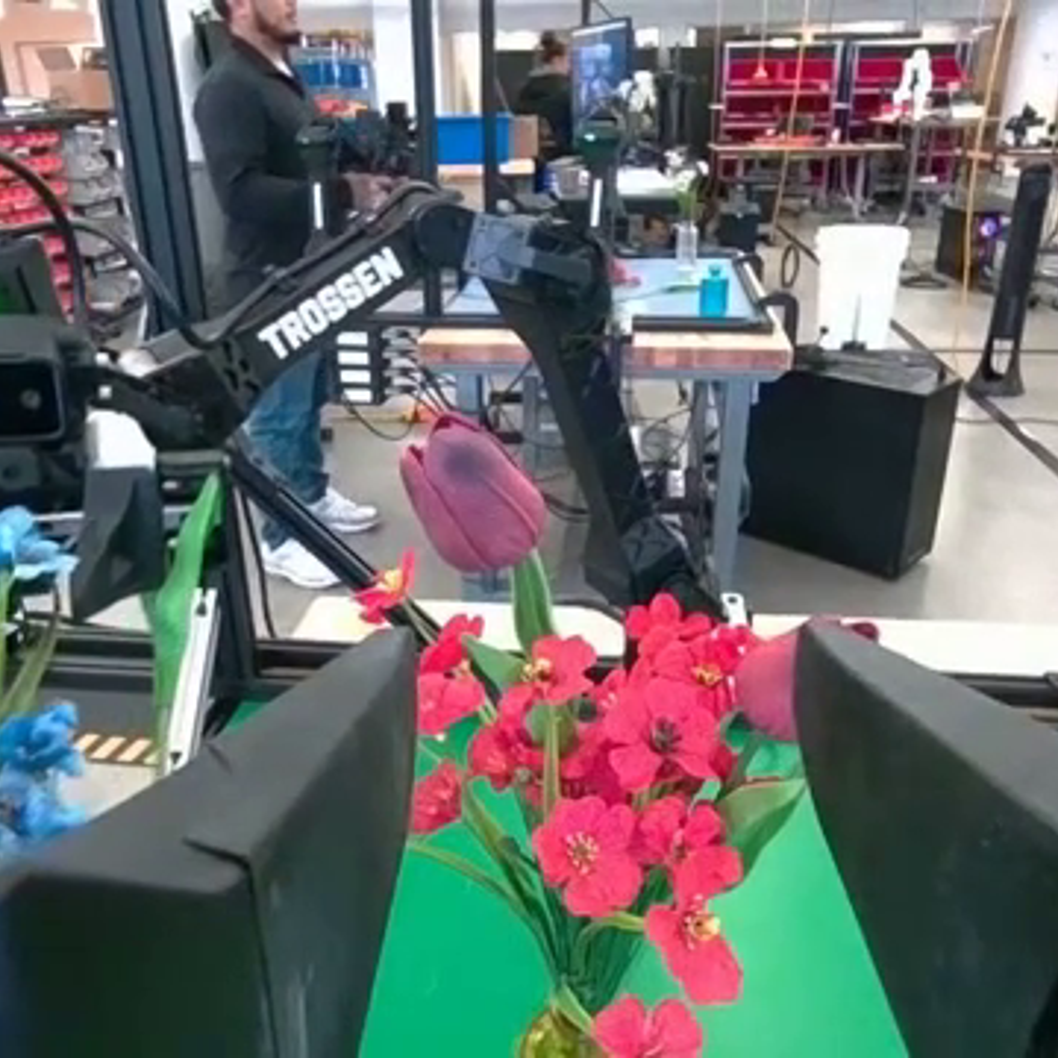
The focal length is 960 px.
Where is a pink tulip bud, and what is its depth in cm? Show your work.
Position in the image: (471, 492)
Edges: (426, 440), (516, 560)
Span in pixels = sqrt((516 - 426)^2 + (560 - 440)^2) = 150 px
Real span: about 4.1 cm
Depth = focal length * real span / span in pixels = 960 * 4.1 / 150 = 26.2 cm
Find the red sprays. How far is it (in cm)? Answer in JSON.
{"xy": [595, 794], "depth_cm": 28.8}
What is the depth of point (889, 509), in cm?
273.1
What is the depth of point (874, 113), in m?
4.797
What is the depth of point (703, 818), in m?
0.290
